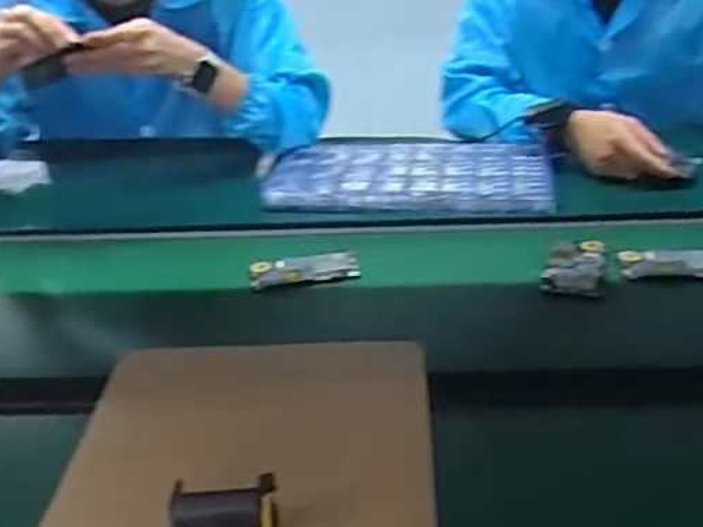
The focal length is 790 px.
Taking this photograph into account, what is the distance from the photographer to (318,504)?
0.585 metres

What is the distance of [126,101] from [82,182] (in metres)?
0.164

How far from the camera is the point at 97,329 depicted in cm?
127.4

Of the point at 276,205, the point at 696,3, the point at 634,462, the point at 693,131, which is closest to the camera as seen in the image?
the point at 634,462

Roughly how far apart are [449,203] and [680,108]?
646 millimetres

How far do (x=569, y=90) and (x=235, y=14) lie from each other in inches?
21.97

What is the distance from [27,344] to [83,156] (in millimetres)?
326

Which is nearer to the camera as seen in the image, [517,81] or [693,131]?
[517,81]

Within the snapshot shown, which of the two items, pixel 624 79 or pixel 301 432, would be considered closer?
pixel 301 432

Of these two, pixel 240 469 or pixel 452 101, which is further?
pixel 452 101

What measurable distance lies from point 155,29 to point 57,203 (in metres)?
0.463

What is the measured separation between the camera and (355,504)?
22.97 inches

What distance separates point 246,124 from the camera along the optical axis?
115.7cm

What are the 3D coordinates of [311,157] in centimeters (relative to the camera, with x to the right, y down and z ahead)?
(-6.2, -16.4, 121.6)

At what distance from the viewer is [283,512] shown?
582 mm

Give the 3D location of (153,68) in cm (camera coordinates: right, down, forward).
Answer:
(-25.8, -25.3, 102.7)

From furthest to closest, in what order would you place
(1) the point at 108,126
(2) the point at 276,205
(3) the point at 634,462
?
(1) the point at 108,126 > (2) the point at 276,205 > (3) the point at 634,462

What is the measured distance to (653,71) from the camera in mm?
1277

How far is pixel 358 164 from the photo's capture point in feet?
3.798

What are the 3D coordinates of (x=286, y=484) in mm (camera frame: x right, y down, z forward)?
(-49, 167, 595)

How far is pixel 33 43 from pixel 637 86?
91.8 cm

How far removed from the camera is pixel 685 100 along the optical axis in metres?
1.397

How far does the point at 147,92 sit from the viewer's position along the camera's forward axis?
1.272 m
